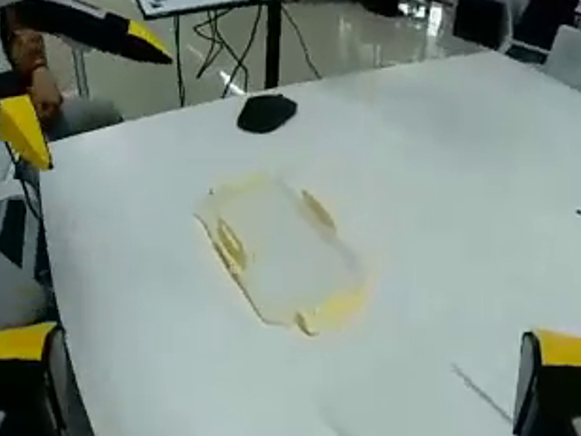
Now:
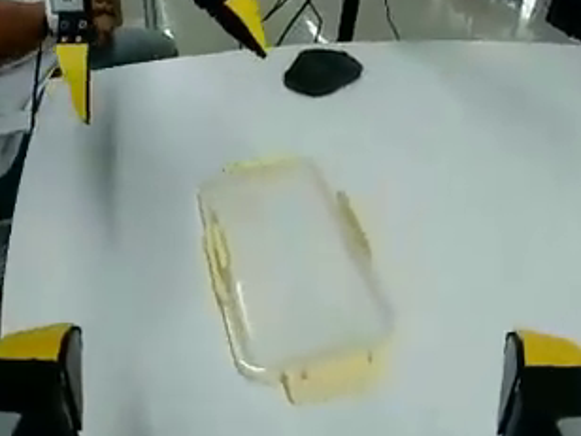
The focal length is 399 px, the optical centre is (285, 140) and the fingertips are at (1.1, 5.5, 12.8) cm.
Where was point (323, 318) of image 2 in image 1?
[313, 275]
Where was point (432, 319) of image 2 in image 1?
[395, 265]
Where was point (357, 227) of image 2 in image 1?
[322, 212]
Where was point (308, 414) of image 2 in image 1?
[321, 340]
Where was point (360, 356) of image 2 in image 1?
[349, 295]
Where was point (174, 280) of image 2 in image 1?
[193, 270]
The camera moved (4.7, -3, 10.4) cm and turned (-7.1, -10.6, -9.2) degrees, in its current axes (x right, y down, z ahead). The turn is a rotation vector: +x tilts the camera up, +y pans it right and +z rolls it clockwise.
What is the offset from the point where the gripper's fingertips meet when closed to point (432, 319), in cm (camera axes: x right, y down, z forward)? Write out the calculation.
In image 1: (395, 265)
Lens distortion: too large to triangulate
Depth by eye: about 24.5 cm
Right of the camera: about 10.3 cm
Down from the camera: about 12.6 cm
Offset = (right, down, depth) - fingertips = (10.3, 12.6, 24.5) - (1.1, 5.5, 12.8) = (9.2, 7.1, 11.7) cm
Would the fingertips close on that exact spot? no
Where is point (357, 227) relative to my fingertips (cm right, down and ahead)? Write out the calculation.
In image 1: (322, 212)
Lens distortion: small
With the camera's turn undone = (322, 212) rotated by (7.1, 10.6, 9.2) degrees = (389, 174)
Disparity in y = 174 - 227 = -53 px
Pixels from centre = 174 - 140 = 34 px
Depth = (focal length * move down - pixels from centre * move ahead) / disparity = (399 * (-3) - 34 * 10.4) / (-53) = (-1197 - 353.6) / (-53) = -1550.6 / (-53) = 29.3 cm
Right of the camera: about 5.4 cm
Down from the camera: about 6.6 cm
Offset = (right, down, depth) - fingertips = (5.4, 6.6, 29.3) - (1.1, 5.5, 12.8) = (4.3, 1.1, 16.5) cm
Would the fingertips close on that exact spot? no
